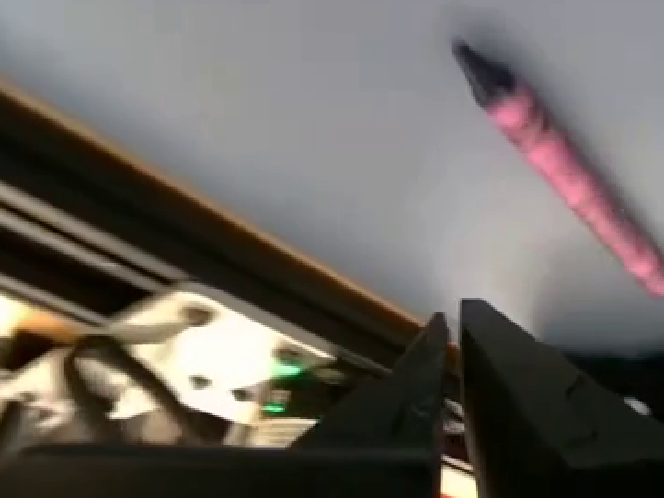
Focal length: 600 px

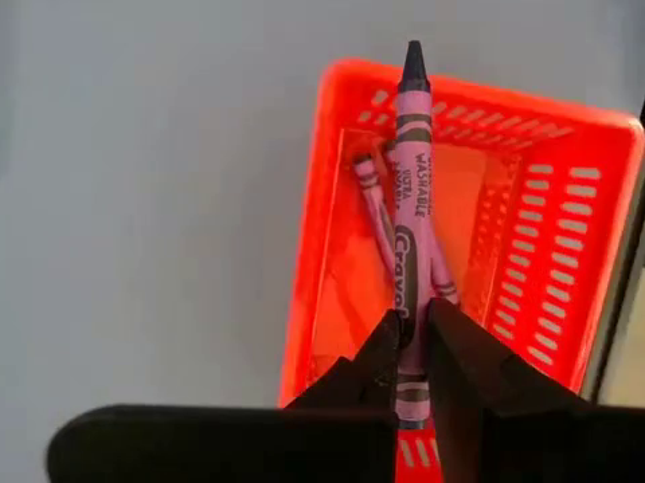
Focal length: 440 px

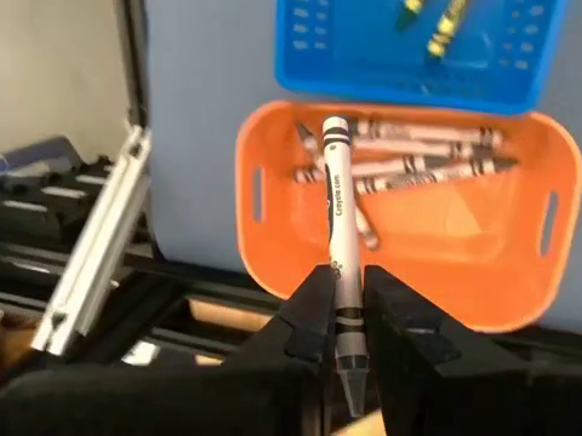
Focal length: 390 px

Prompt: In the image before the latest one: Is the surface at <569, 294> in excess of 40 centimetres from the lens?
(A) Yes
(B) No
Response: (B)

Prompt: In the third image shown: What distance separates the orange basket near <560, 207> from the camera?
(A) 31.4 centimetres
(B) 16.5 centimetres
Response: (B)

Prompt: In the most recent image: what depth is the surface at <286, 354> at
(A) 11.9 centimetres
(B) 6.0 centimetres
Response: (B)

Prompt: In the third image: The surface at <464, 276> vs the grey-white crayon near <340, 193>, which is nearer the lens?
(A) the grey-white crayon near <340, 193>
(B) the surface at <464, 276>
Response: (A)

